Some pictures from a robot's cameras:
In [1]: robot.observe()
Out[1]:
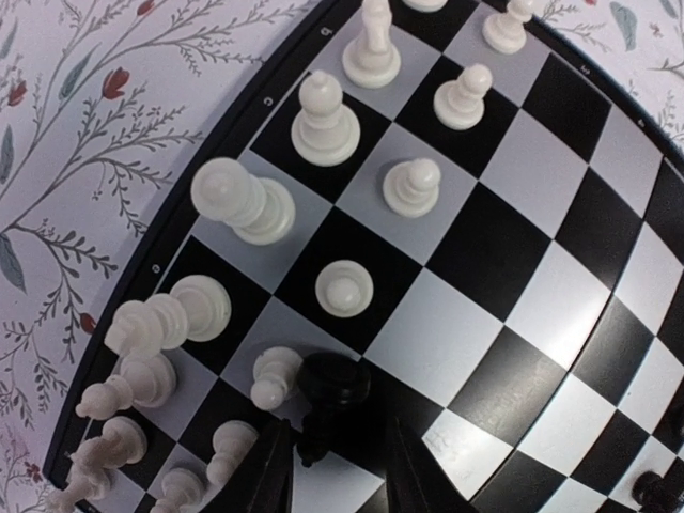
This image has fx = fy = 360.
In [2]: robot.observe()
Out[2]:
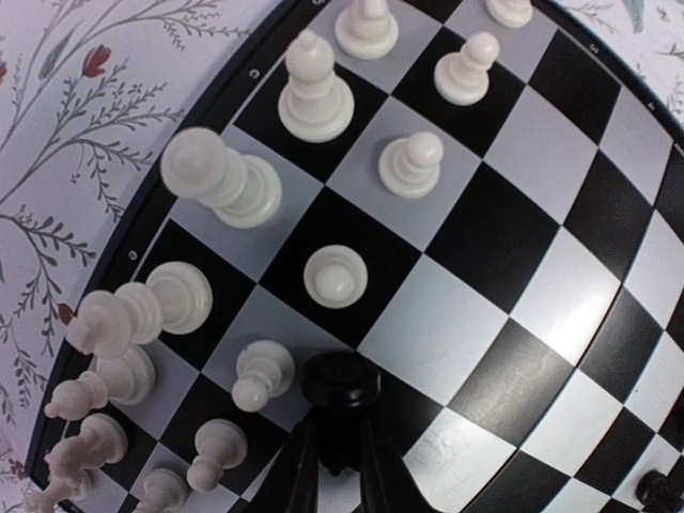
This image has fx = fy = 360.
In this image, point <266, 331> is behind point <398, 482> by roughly 3 cm.
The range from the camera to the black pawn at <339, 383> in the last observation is 8 cm.
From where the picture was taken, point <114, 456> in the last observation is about 9 cm away.
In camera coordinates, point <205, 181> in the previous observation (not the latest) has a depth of 7 cm.
